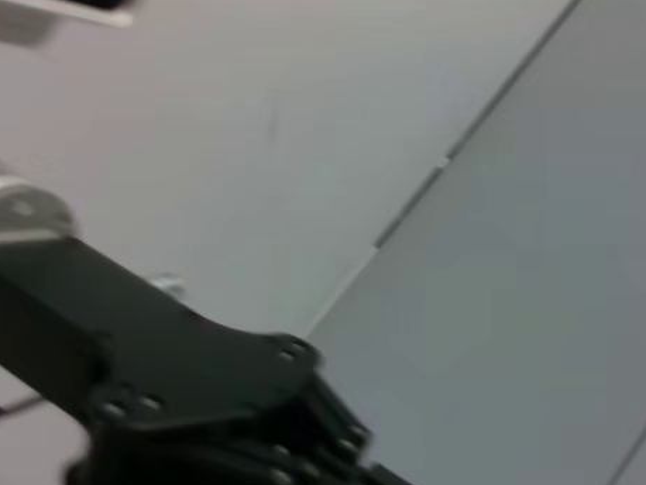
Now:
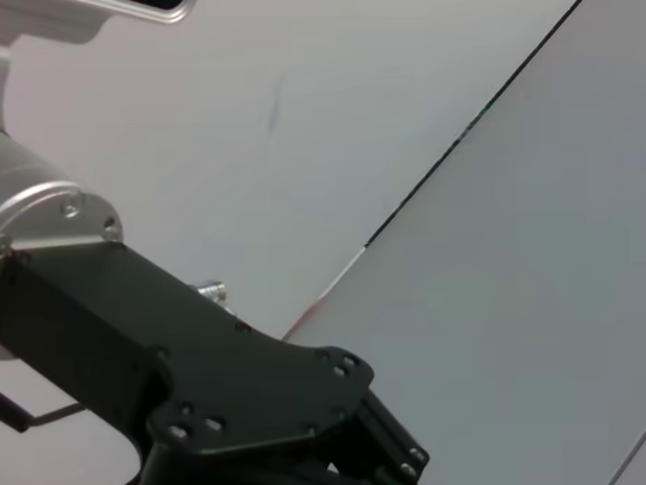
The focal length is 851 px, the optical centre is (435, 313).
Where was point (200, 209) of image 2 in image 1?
[202, 221]
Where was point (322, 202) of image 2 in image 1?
[323, 211]
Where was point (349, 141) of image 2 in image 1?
[348, 151]
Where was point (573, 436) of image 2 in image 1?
[568, 436]
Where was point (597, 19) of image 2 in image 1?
[593, 22]
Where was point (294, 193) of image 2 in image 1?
[294, 203]
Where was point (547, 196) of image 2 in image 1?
[544, 199]
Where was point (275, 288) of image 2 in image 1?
[279, 297]
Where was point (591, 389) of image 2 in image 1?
[586, 390]
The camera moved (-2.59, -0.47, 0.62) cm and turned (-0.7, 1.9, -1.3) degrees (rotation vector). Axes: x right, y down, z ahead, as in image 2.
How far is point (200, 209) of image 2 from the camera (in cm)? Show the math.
Same point in image 1: (202, 221)
Lens distortion: small
Corrected for the turn = (202, 221) rotated by (0.7, -1.9, 1.3) degrees = (173, 204)
Parallax in x = 173 - 200 = -27 px
Pixels from centre = 173 - 435 = -262 px
Depth = (focal length · move right - pixels from centre · move ahead) / parallax = (851 · (-2.59) - (-262) · 0.62) / (-27) = (-2204.09 - (-162.44)) / (-27) = -2041.65 / (-27) = 75.6 cm
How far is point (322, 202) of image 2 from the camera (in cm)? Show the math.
Same point in image 1: (323, 211)
Lens distortion: small
Corrected for the turn = (323, 211) rotated by (0.7, -1.9, 1.3) degrees = (296, 197)
Parallax in x = 296 - 322 = -26 px
Pixels from centre = 296 - 435 = -139 px
Depth = (focal length · move right - pixels from centre · move ahead) / parallax = (851 · (-2.59) - (-139) · 0.62) / (-26) = (-2204.09 - (-86.18)) / (-26) = -2117.91 / (-26) = 81.5 cm
